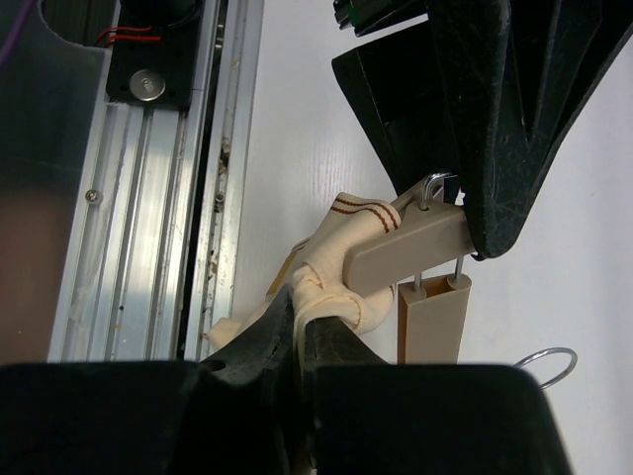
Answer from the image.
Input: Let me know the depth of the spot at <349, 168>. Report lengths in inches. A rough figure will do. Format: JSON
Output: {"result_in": 14}
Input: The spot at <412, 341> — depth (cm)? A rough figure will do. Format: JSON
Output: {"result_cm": 18}
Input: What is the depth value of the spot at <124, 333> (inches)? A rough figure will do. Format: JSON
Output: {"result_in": 12}
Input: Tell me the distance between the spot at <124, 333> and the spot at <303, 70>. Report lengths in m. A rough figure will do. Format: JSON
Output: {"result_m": 0.28}
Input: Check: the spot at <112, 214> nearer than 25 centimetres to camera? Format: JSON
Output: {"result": false}
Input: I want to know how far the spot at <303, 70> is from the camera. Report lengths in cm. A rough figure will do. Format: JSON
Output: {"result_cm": 37}
